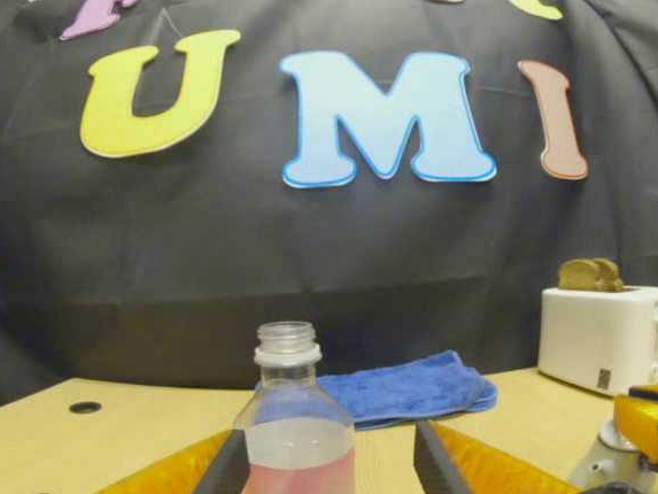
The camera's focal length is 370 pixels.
<question>Please tell me the depth of point [140, 349] as seen from the camera.</question>
<answer>Estimated at 57.0 centimetres.</answer>
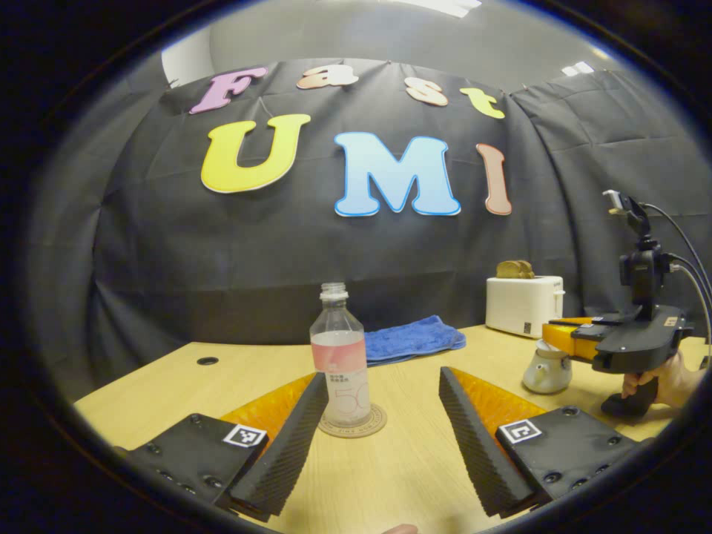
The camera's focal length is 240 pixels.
<question>Please tell me the depth of point [296, 104] as seen from the camera.</question>
<answer>Estimated at 61.8 centimetres.</answer>
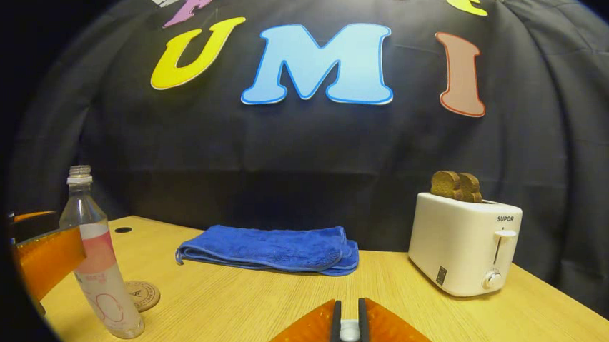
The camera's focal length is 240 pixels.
<question>Please tell me the depth of point [494, 70] as seen from the camera.</question>
<answer>Estimated at 44.0 centimetres.</answer>
